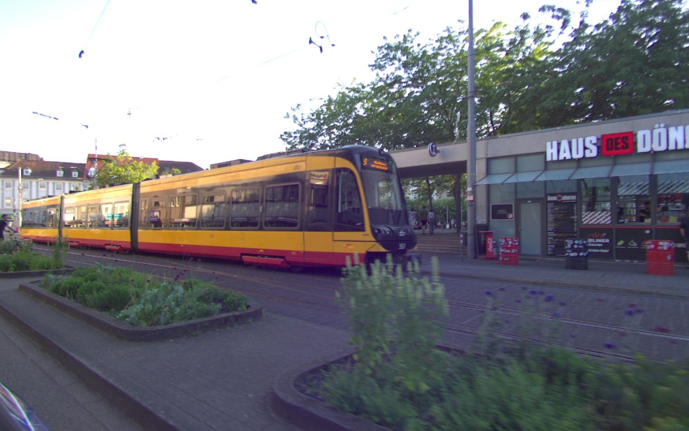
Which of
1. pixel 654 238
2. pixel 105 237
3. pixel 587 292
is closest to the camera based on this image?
pixel 587 292

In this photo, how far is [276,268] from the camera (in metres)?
11.7

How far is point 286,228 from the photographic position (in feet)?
35.4

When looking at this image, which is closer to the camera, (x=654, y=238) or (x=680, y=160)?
(x=654, y=238)

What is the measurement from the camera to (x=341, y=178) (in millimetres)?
11809

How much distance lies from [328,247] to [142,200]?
11.1 m

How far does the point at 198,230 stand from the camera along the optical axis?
13.8 meters

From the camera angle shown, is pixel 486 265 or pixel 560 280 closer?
pixel 560 280

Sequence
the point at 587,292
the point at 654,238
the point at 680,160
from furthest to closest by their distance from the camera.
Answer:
the point at 680,160
the point at 654,238
the point at 587,292

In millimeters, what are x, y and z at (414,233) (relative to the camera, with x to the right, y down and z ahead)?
(1721, 430, 9668)

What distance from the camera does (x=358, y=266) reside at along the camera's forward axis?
9430mm

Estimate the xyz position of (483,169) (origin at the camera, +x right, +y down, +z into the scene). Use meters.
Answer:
(5.63, -1.83, 16.04)

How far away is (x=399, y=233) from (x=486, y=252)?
297 inches

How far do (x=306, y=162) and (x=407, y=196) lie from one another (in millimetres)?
2866

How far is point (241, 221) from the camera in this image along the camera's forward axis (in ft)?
40.0

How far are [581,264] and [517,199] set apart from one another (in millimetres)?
4253

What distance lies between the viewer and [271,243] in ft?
36.6

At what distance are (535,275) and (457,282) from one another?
2718mm

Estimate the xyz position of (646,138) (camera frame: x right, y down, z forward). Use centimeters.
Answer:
(961, -241, 1283)

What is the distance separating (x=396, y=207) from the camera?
30.9 ft

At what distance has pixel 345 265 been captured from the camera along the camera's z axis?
31.5ft

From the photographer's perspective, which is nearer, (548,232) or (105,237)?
(548,232)

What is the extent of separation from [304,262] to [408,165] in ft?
12.7
